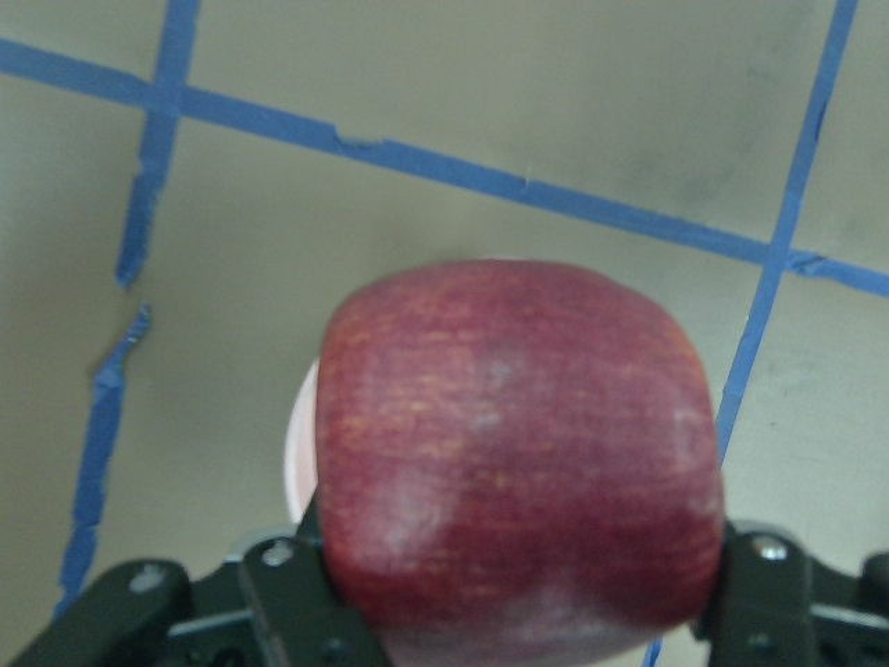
In the gripper's frame, the apple sits relative to its pointing line, up or down, at 3.0 centimetres up.
